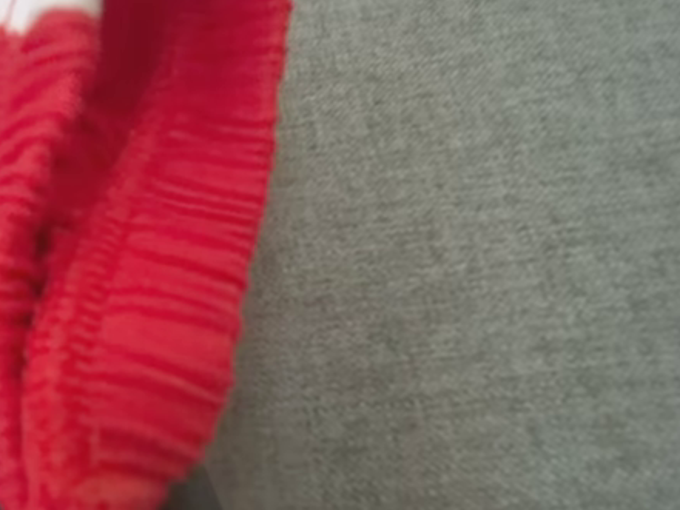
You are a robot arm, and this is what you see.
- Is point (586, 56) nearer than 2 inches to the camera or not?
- no
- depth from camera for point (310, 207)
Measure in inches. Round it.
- Depth: 4 inches.
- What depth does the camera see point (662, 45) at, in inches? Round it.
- It's roughly 4 inches from the lens.
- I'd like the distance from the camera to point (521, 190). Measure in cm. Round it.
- Approximately 10 centimetres.
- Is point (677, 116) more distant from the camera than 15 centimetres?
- no
